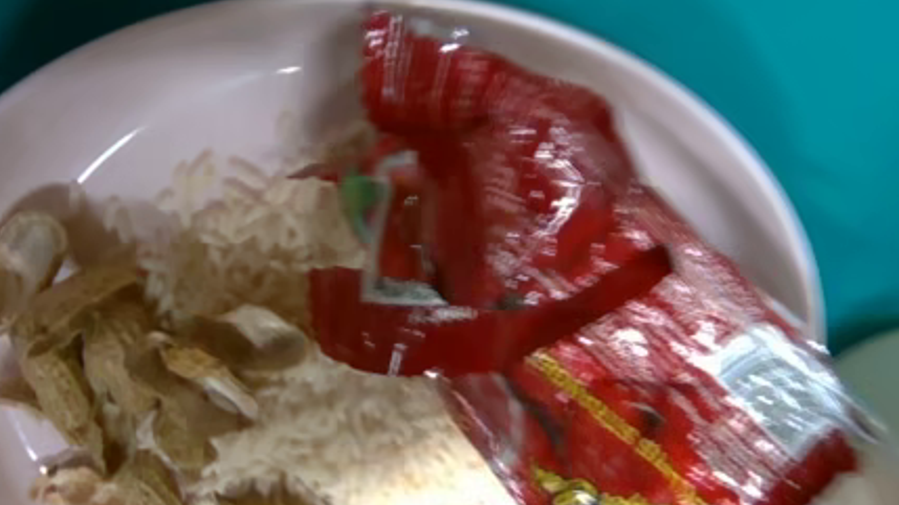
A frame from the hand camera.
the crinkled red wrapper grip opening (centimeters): 5.0
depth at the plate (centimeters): 10.4
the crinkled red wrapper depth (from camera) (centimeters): 12.0
